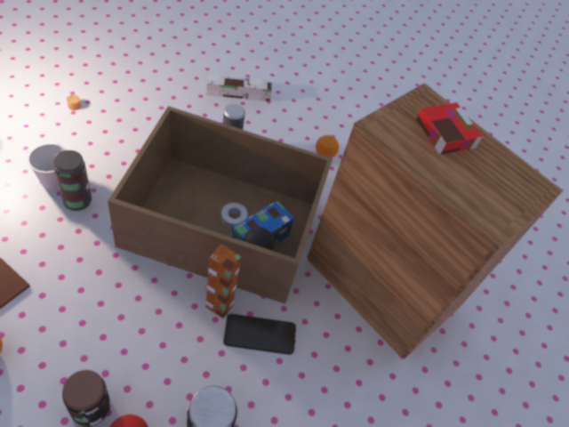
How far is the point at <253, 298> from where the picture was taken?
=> 1218 mm
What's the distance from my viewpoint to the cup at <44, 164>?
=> 1308 mm
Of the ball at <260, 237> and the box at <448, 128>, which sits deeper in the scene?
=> The ball
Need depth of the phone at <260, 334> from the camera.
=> 1162 mm
